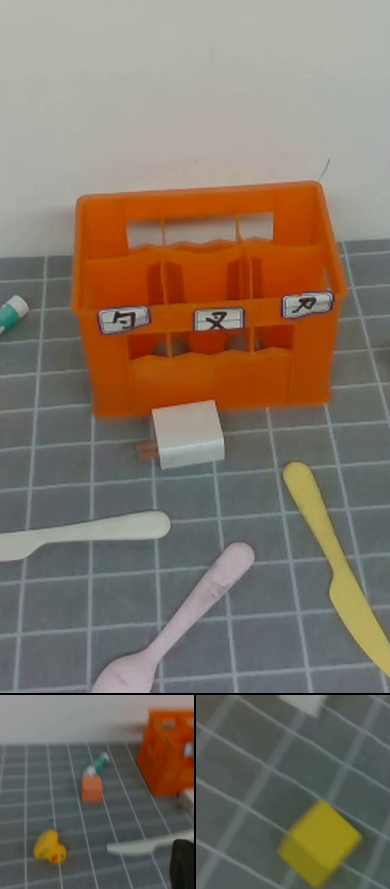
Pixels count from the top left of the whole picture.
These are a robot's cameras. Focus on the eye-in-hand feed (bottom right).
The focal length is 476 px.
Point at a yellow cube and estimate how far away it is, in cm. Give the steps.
Position in the image: (319, 841)
Endpoints: (294, 869), (342, 817)
Size in the image = √((342 − 294)² + (869 − 817)²) = 71 px
Real size ≈ 4.7 cm
Depth = focal length × real size ÷ size in the image = 476 × 4.7 ÷ 71 = 31.5 cm
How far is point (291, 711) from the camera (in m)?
0.37
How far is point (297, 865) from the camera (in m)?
0.31
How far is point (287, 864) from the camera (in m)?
0.32
